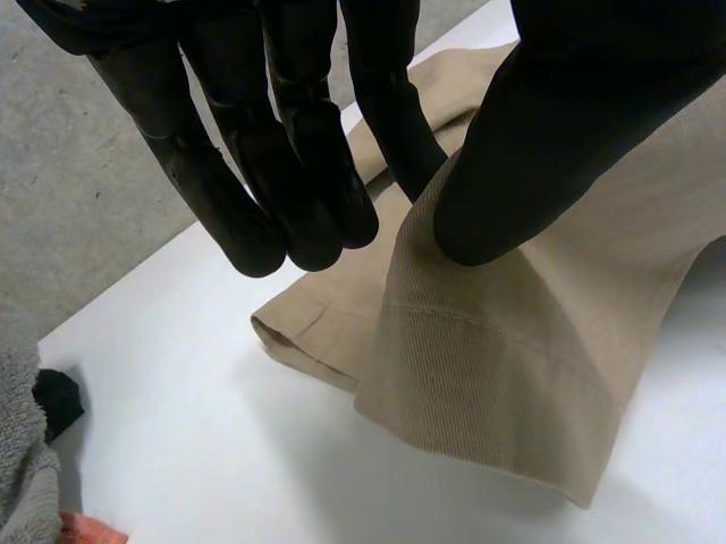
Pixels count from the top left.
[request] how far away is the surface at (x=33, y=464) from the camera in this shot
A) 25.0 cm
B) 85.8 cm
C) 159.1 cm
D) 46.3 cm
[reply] A)
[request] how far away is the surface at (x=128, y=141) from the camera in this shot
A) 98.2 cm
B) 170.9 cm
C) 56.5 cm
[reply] C)
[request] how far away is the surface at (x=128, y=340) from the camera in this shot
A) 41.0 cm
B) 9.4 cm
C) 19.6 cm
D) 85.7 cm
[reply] A)
